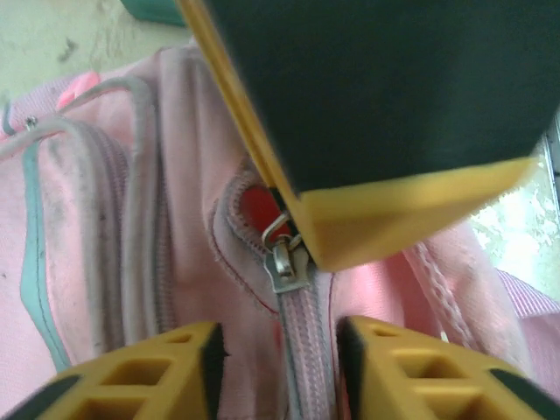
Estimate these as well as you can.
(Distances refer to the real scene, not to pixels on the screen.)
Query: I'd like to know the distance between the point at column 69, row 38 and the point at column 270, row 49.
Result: 45.9 centimeters
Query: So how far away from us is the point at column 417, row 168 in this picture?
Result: 4.0 centimeters
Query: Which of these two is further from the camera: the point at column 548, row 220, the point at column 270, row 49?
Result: The point at column 548, row 220
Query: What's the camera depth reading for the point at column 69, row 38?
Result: 38.5 centimeters
